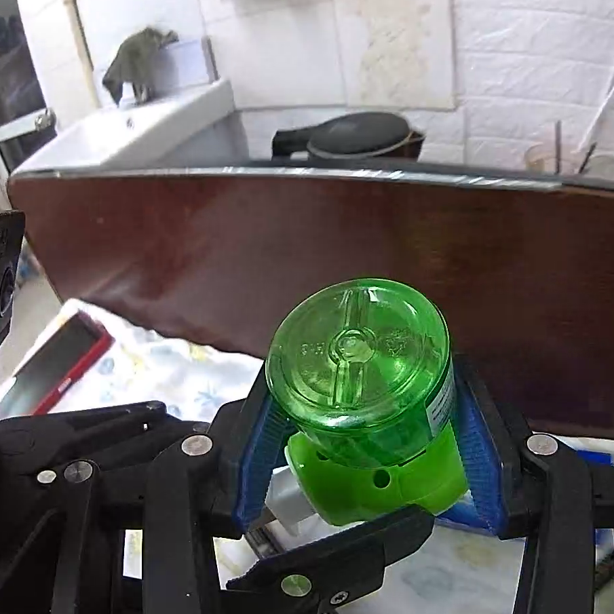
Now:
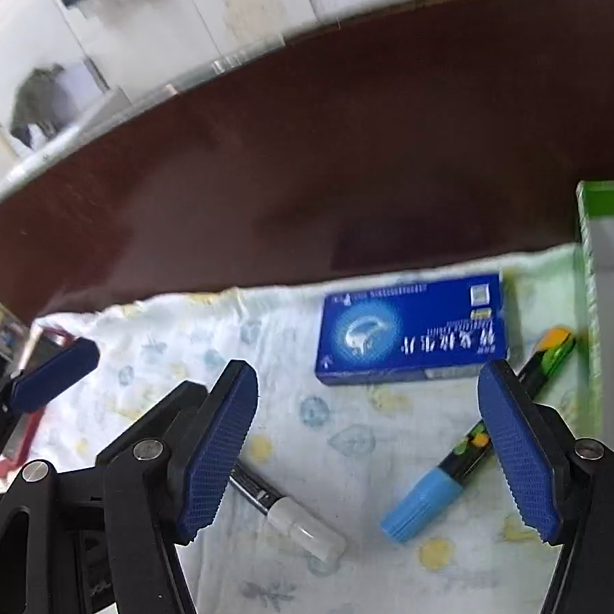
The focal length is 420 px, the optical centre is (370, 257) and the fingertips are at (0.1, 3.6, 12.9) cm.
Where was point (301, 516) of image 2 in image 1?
out of view
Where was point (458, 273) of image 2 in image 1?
[569, 441]
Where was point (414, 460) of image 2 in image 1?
out of view
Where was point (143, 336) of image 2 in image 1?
[201, 382]
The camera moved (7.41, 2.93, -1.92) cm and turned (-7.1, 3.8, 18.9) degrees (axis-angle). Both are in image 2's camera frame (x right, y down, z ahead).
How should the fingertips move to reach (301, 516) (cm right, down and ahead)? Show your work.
In image 1: out of view, so can't triangulate
Depth by eye ~ 17.9 cm
Right of the camera ~ -3.4 cm
Down from the camera ~ 13.0 cm
From the fingertips = (right, down, depth) - fingertips = (-3.4, 13.0, 17.9) - (0.1, 3.6, 12.9) = (-3.5, 9.4, 5.0) cm
Between the fingers? no
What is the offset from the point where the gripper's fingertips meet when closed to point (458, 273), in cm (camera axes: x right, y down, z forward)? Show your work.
In image 1: (569, 441)
Lens distortion: too large to triangulate
Depth by eye ~ 23.3 cm
Right of the camera = (x - centre x) * depth / focal length = (458 - 370) * 23.3 / 420 = 4.9 cm
Down from the camera = (y - centre y) * depth / focal length = (273 - 257) * 23.3 / 420 = 0.9 cm
From the fingertips = (right, down, depth) - fingertips = (4.9, 0.9, 23.3) - (0.1, 3.6, 12.9) = (4.8, -2.7, 10.4) cm
Between the fingers? no
